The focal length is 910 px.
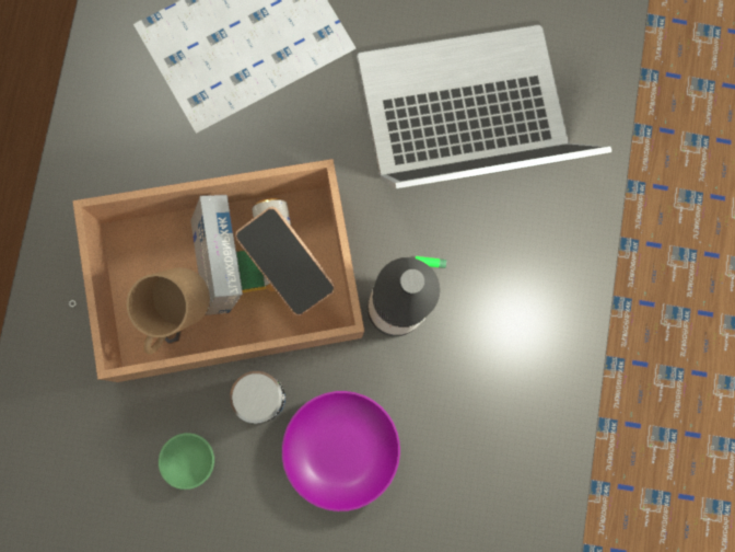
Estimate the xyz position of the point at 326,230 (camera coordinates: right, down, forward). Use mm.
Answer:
(-65, -72, 1464)

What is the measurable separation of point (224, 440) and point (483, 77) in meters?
0.72

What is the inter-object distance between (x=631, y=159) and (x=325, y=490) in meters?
1.33

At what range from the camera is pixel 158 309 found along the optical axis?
53.67 inches

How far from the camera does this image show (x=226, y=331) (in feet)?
4.70

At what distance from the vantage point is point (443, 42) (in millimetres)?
1510

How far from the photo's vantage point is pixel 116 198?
1.34 metres

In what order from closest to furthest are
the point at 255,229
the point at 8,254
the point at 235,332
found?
the point at 255,229
the point at 235,332
the point at 8,254

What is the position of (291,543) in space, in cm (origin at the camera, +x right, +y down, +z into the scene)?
(-11.5, 40.6, 139.3)

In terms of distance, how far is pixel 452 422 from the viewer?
142.9 cm

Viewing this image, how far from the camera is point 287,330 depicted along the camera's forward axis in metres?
1.44

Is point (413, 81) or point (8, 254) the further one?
point (8, 254)

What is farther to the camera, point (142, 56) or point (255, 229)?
point (142, 56)

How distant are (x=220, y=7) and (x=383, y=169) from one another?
0.38m

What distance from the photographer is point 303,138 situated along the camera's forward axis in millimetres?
1488

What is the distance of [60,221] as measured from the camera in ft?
4.76

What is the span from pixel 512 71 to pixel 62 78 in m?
0.73
